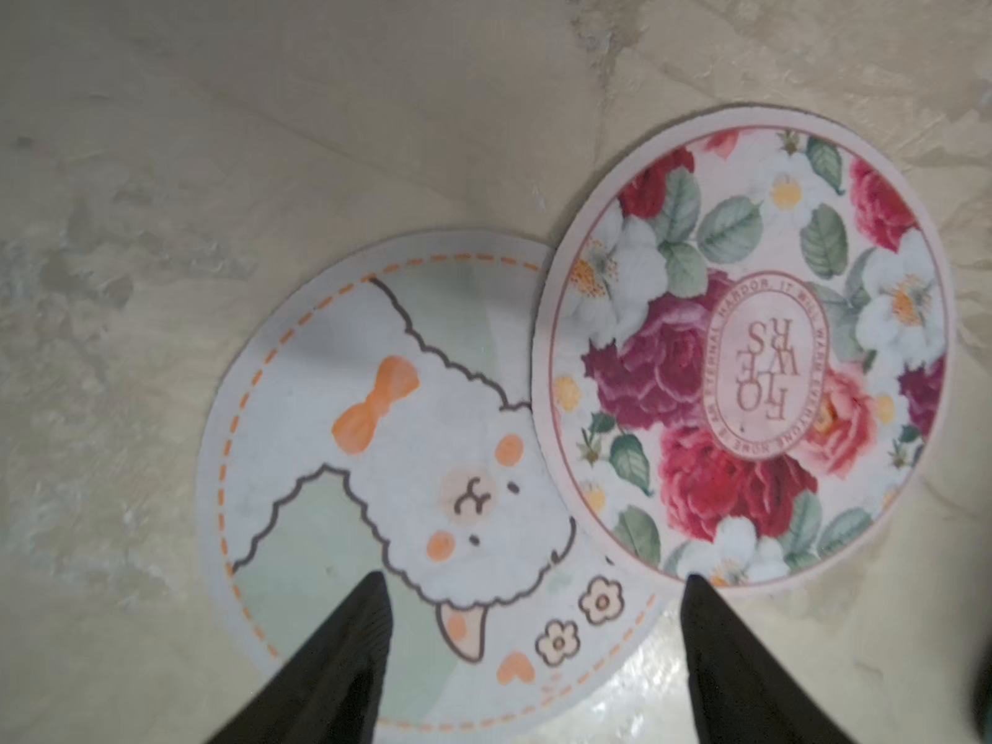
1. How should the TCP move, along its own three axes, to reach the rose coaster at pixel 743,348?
7.1 cm right, 2.2 cm up, 8.0 cm forward
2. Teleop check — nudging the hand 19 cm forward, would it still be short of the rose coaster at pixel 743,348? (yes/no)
no
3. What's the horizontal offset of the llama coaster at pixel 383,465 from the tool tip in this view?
5.9 cm left
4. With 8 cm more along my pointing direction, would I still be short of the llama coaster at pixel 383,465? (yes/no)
no
